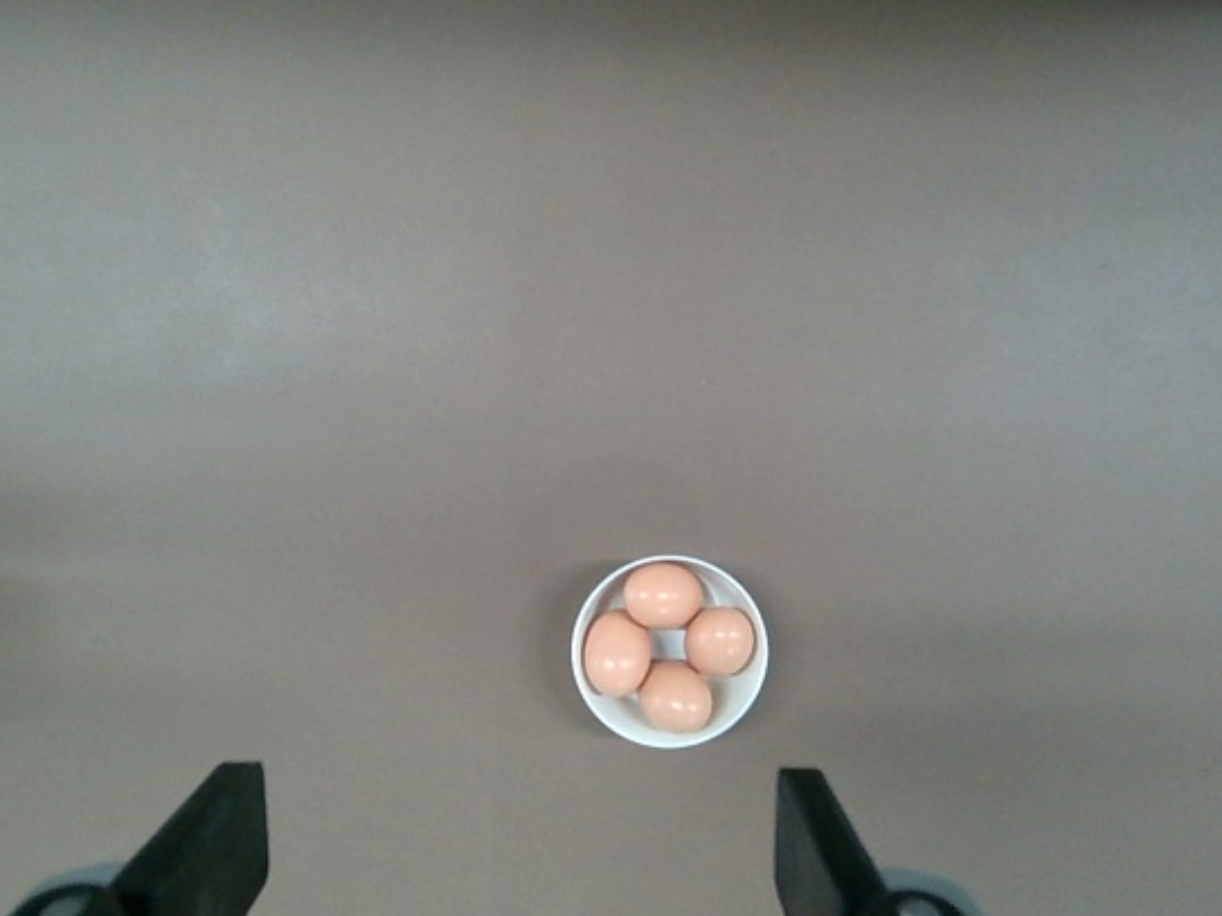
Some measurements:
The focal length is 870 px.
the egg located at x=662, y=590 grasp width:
2 inches
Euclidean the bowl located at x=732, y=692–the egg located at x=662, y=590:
3 inches
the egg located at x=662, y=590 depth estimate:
21 inches
